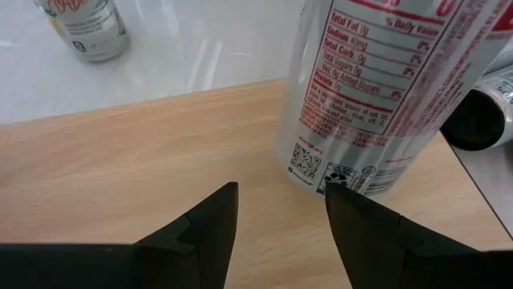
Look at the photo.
claw tip to the white printed can @ (88, 24) distance ... 8.7 in
